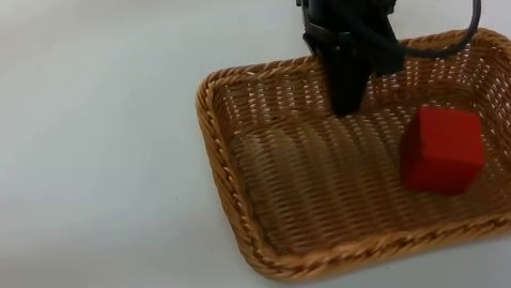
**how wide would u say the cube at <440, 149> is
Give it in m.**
About 0.068 m across.

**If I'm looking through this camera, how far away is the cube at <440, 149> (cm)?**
Depth: 53.0 cm.

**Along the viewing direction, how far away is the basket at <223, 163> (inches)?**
The basket at <223, 163> sits about 20.2 in away.

